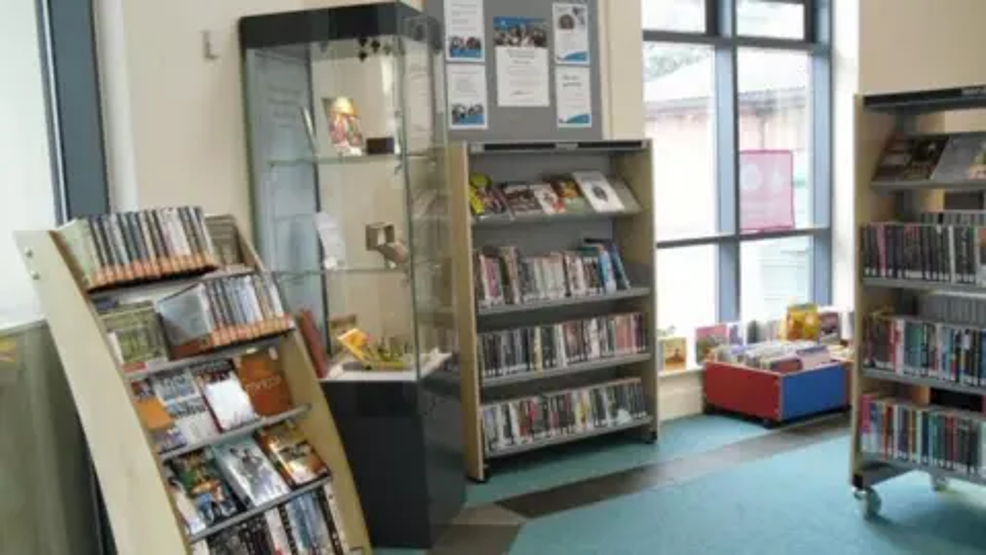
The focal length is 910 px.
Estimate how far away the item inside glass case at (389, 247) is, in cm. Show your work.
Edge pixels: (365, 246), (407, 246)
Physical size ≈ 17.7 cm
Size in the image = 407 − 365 = 42 px
Distance from the camera = focal length × physical size / size in the image = 910 × 17.7 / 42 = 383.5 cm
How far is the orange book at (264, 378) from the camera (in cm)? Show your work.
Edge pixels: (253, 351), (276, 414)
Physical size ≈ 24.3 cm
Size in the image = √((276 − 253)² + (414 − 351)²) = 67 px
Distance from the camera = focal length × physical size / size in the image = 910 × 24.3 / 67 = 330.0 cm
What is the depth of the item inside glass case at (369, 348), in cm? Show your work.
Edge pixels: (339, 333), (403, 369)
Physical size ≈ 31.1 cm
Size in the image = √((403 − 339)² + (369 − 333)²) = 73 px
Distance from the camera = focal length × physical size / size in the image = 910 × 31.1 / 73 = 387.7 cm
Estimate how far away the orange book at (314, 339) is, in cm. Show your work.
Edge pixels: (301, 310), (326, 375)
Physical size ≈ 28.9 cm
Size in the image = √((326 − 301)² + (375 − 310)²) = 70 px
Distance from the camera = focal length × physical size / size in the image = 910 × 28.9 / 70 = 375.7 cm
